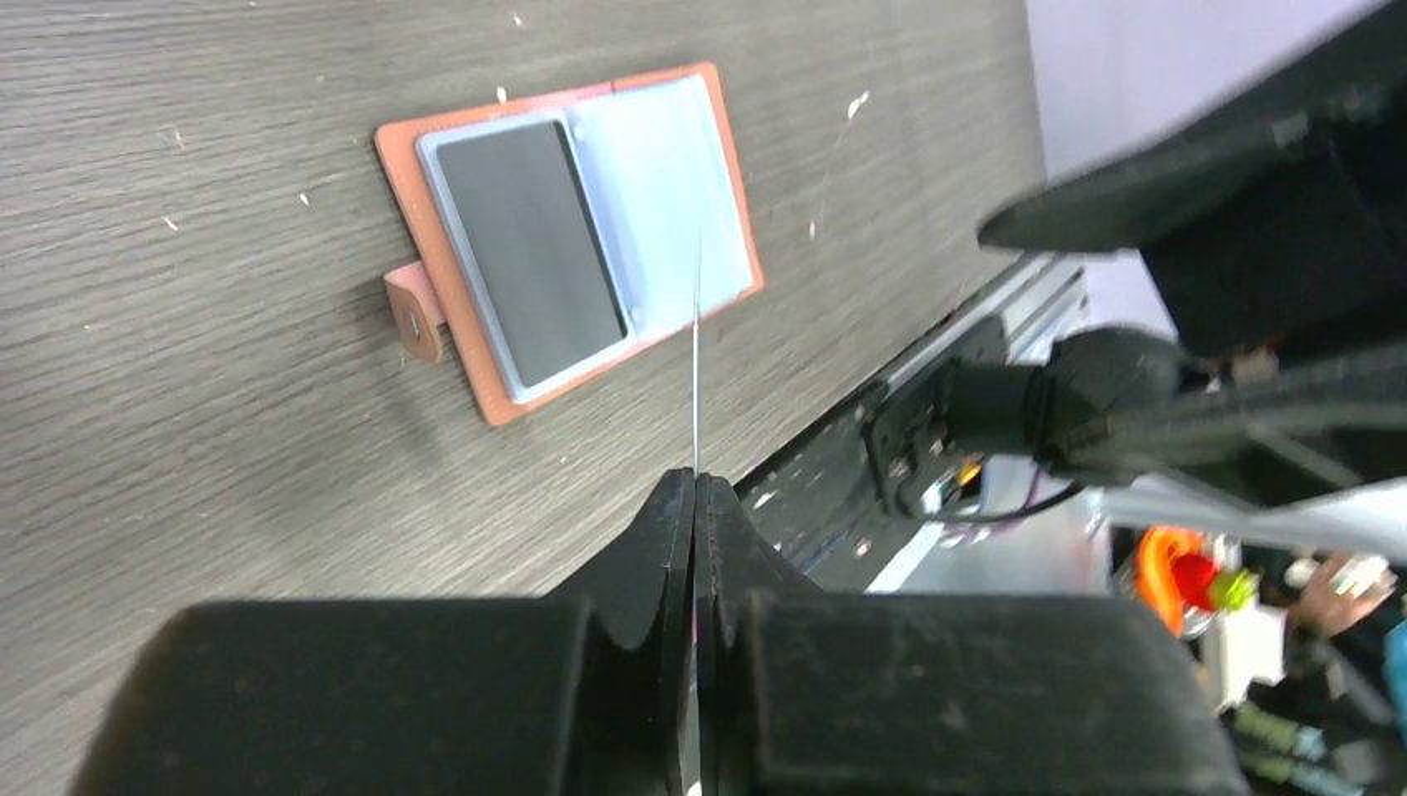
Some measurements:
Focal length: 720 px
In reality, the salmon card holder is 4 in wide.
The estimated depth of the salmon card holder from the camera is 11 in.
